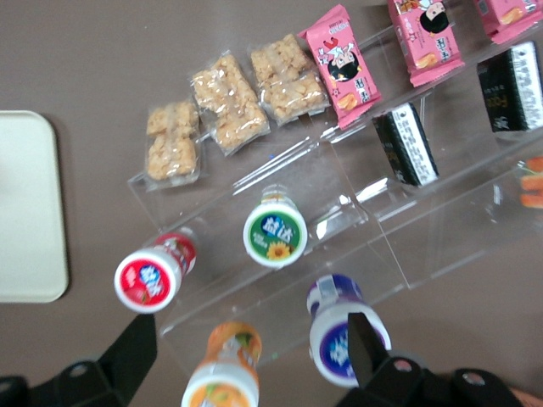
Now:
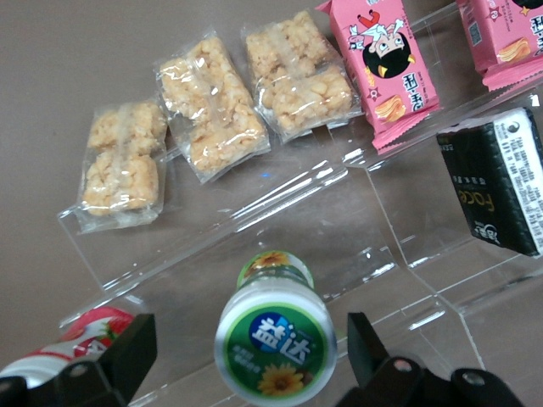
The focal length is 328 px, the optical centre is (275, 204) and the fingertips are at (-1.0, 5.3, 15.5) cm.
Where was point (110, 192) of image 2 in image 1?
[166, 163]
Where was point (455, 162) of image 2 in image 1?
[381, 135]
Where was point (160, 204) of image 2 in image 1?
[198, 171]
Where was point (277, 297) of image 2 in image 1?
[274, 207]
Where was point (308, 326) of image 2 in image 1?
[291, 221]
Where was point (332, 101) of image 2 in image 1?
[309, 98]
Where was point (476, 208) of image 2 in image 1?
[393, 161]
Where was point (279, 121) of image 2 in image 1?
[275, 112]
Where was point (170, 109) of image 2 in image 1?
[200, 106]
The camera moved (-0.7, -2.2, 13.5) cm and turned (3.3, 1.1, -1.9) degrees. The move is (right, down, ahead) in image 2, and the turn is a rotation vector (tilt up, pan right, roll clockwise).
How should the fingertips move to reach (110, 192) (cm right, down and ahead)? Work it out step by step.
Match in image 1: (166, 163)
Lens distortion: small
Corrected for the turn = (166, 163) rotated by (-3.3, -1.1, 1.9) degrees = (161, 178)
Parallax in x = 161 - 110 = 51 px
Pixels from centre = 161 - 275 = -114 px
Depth = (focal length × move right - pixels from centre × move ahead) / parallax = (328 × (-0.7) - (-114) × 13.5) / 51 = (-229.6 - (-1539)) / 51 = 1309.4 / 51 = 25.7 cm
Right of the camera = (x - centre x) × depth / focal length = (110 - 275) × 25.7 / 328 = -12.9 cm
Down from the camera = (y - centre y) × depth / focal length = (192 - 204) × 25.7 / 328 = -0.9 cm
Offset = (right, down, depth) - fingertips = (-12.9, -0.9, 25.7) - (-1.0, 5.3, 15.5) = (-11.9, -6.2, 10.2) cm
Between the fingers? no
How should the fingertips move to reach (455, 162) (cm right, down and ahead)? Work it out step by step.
Match in image 1: (381, 135)
Lens distortion: small
Corrected for the turn = (381, 135) rotated by (-3.3, -1.1, 1.9) degrees = (375, 158)
Parallax in x = 375 - 455 = -80 px
Pixels from centre = 375 - 275 = 100 px
Depth = (focal length × move right - pixels from centre × move ahead) / parallax = (328 × (-0.7) - 100 × 13.5) / (-80) = (-229.6 - 1350) / (-80) = -1579.6 / (-80) = 19.7 cm
Right of the camera = (x - centre x) × depth / focal length = (455 - 275) × 19.7 / 328 = 10.8 cm
Down from the camera = (y - centre y) × depth / focal length = (162 - 204) × 19.7 / 328 = -2.5 cm
Offset = (right, down, depth) - fingertips = (10.8, -2.5, 19.7) - (-1.0, 5.3, 15.5) = (11.8, -7.8, 4.2) cm
Between the fingers? no
